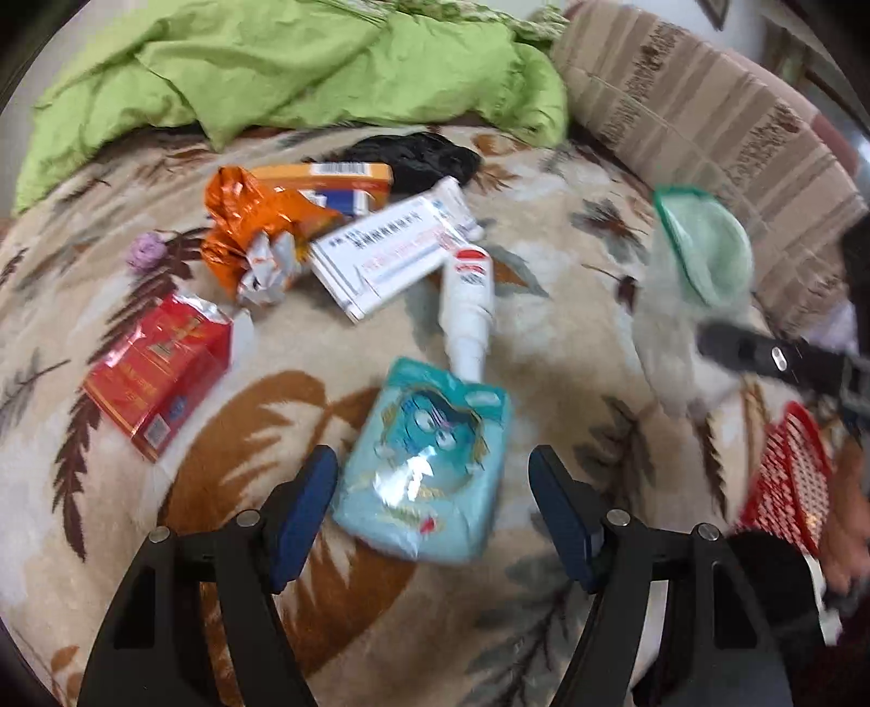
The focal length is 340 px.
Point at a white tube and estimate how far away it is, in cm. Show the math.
Position in the image: (468, 305)
Edges: (439, 311), (492, 314)
Apparent span = sqrt((492 - 439)^2 + (314 - 311)^2) = 53 px
Actual span: about 2.9 cm
Distance from the camera = focal length * actual span / apparent span = 340 * 2.9 / 53 = 18.6 cm
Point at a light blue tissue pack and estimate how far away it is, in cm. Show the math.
Position in the image: (430, 452)
Edges: (356, 441), (497, 489)
Apparent span = sqrt((497 - 356)^2 + (489 - 441)^2) = 149 px
Actual span: about 5.3 cm
Distance from the camera = focal length * actual span / apparent span = 340 * 5.3 / 149 = 12.1 cm
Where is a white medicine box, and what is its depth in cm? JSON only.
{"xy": [392, 256], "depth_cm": 19.1}
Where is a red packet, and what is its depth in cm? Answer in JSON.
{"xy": [158, 370], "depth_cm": 11.2}
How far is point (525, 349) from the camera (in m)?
0.191
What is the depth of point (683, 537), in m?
0.063
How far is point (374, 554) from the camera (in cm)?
10.8
